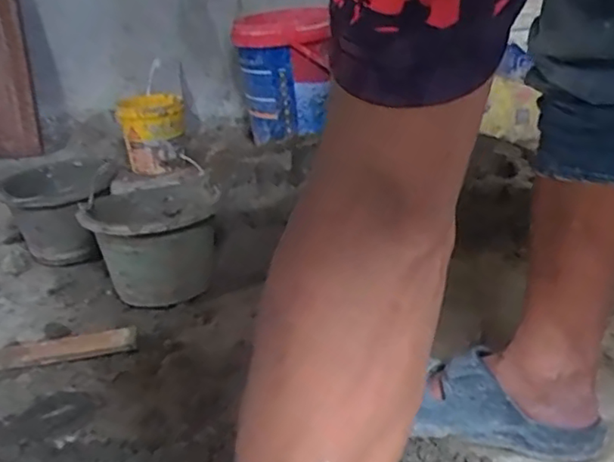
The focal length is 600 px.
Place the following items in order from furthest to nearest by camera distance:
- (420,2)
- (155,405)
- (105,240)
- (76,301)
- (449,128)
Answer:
(76,301), (105,240), (155,405), (449,128), (420,2)

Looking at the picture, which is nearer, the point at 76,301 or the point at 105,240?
the point at 105,240

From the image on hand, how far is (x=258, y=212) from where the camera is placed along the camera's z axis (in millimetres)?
1265

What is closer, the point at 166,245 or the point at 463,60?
the point at 463,60

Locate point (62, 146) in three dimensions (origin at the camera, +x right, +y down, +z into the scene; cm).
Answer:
(-80.7, -27.8, 196.1)

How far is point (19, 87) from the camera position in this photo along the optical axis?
2030 mm

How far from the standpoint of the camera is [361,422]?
0.27 metres

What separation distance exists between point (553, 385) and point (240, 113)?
1661mm

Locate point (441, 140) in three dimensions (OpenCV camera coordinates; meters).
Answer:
(0.054, -0.036, 0.239)

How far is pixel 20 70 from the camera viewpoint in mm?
2025

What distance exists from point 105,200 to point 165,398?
0.41m

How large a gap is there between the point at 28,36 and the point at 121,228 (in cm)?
146.5

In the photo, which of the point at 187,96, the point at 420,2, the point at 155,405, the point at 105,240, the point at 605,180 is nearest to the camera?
the point at 420,2

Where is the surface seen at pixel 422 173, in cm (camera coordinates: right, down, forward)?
(4.8, -2.4, 24.8)

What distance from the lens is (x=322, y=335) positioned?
26.2cm

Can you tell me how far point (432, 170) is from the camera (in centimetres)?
24.9

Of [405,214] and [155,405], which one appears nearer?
[405,214]

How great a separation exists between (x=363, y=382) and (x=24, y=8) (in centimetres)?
212.8

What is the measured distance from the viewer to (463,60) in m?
0.22

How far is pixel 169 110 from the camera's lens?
1.67m

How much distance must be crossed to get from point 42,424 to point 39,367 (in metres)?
0.11

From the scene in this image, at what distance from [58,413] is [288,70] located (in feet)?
3.94

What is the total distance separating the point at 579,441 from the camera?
61.1 centimetres
